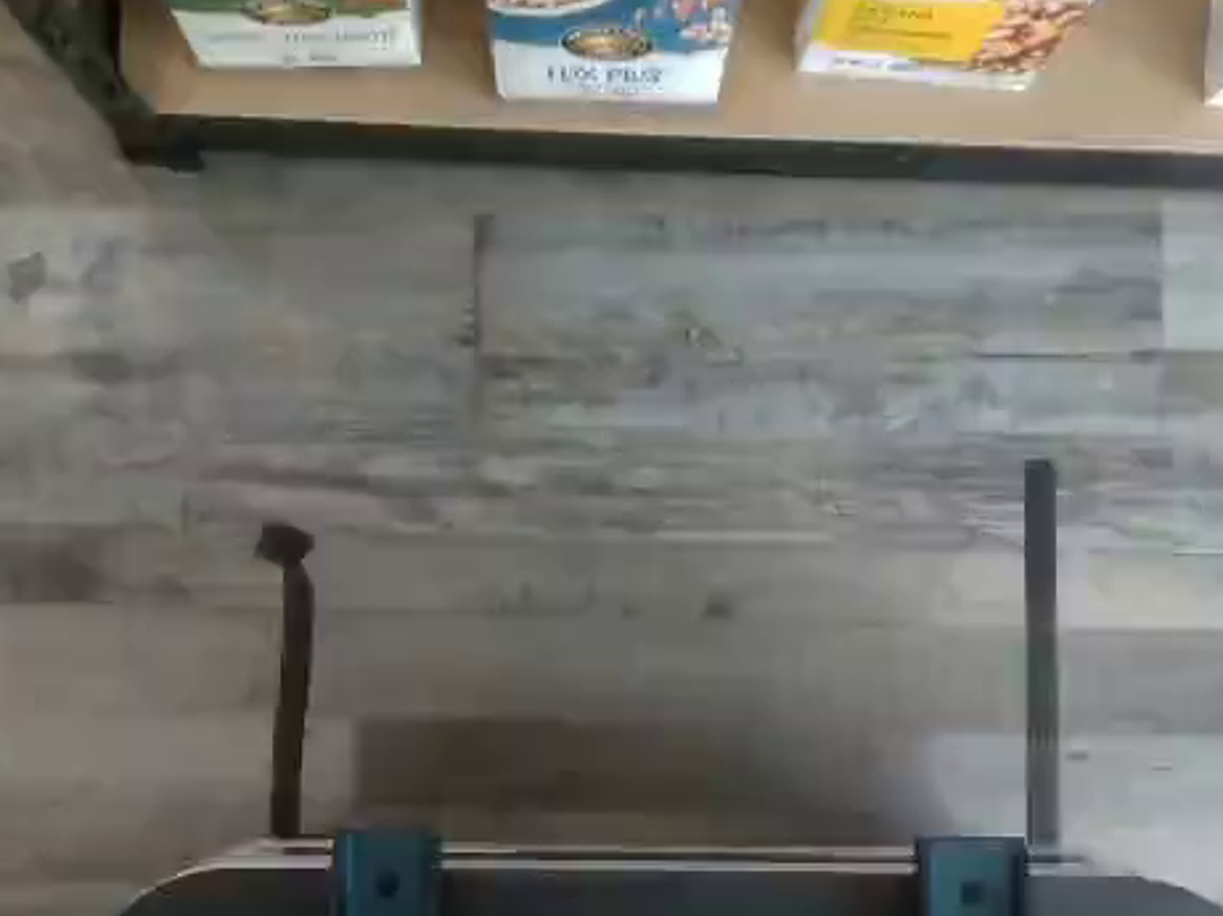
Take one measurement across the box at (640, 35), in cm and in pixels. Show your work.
Actual span: about 12.5 cm
Endpoints: (491, 35), (734, 35)
Apparent span = 734 - 491 = 243 px
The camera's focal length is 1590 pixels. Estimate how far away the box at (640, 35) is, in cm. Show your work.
Distance = focal length * actual span / apparent span = 1590 * 12.5 / 243 = 81.8 cm
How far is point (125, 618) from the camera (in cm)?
99.6
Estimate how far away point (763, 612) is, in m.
0.983
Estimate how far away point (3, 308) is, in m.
1.000
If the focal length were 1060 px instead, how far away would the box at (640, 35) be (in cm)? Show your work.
Distance = focal length * actual span / apparent span = 1060 * 12.5 / 243 = 54.5 cm
